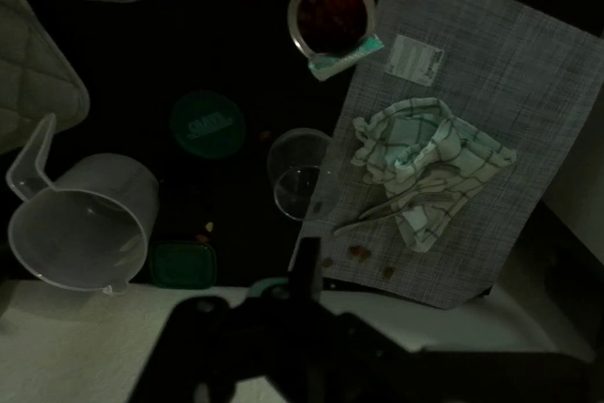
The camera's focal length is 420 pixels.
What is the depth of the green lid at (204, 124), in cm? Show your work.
True span ≈ 8.7 cm
Edges: (169, 124), (244, 124)
Apparent span = 244 - 169 = 75 px
Depth = focal length × true span / apparent span = 420 × 8.7 / 75 = 48.7 cm
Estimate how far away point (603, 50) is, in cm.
52.5
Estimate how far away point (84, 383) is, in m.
0.494
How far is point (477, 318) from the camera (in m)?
0.702
